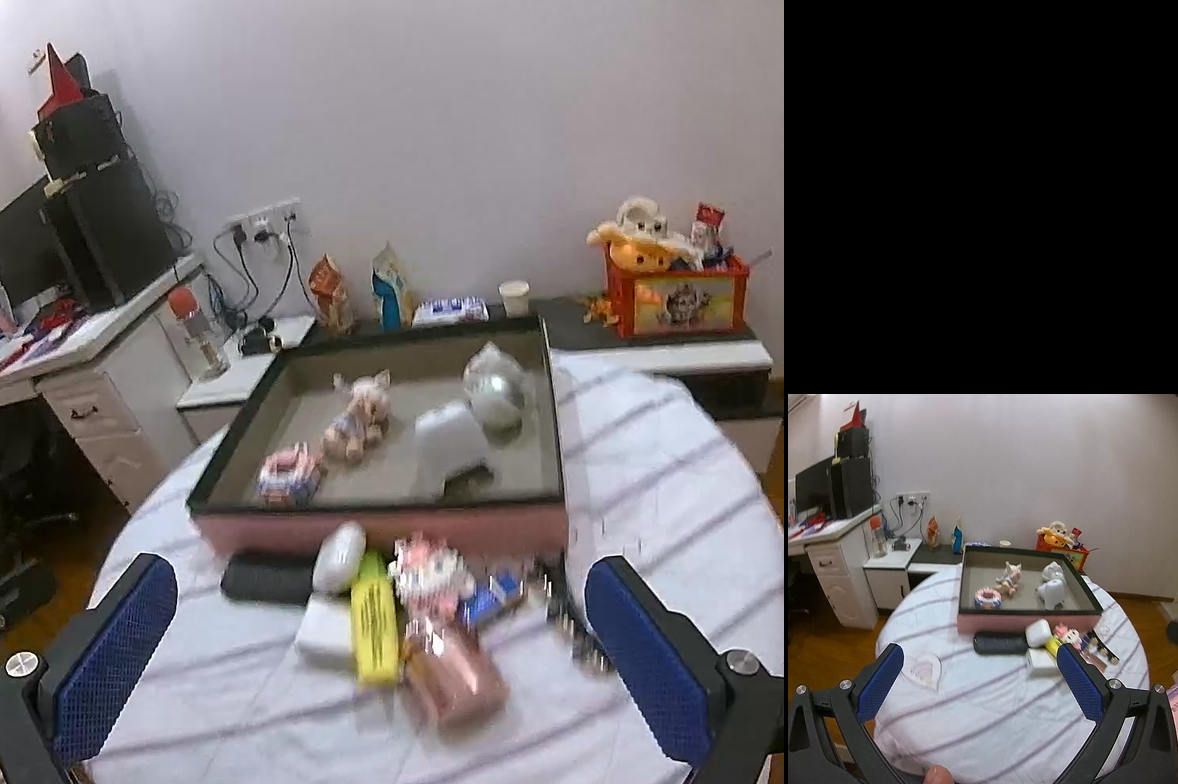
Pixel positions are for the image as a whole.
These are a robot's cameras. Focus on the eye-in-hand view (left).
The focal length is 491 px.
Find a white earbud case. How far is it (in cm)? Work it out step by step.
Location: (339, 561)
Edge pixels: (325, 595), (352, 522)
Span in the image = √((352 − 325)² + (595 − 522)²) = 78 px
Real span ≈ 5.1 cm
Depth = focal length × real span ÷ span in the image = 491 × 5.1 ÷ 78 = 32.1 cm
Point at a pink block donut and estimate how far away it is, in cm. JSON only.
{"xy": [293, 477], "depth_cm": 40.1}
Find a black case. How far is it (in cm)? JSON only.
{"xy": [269, 580], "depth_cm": 34.2}
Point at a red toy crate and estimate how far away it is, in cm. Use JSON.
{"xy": [677, 294], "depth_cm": 90.4}
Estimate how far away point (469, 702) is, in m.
0.219
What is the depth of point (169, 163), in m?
1.210
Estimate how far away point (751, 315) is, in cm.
108.8
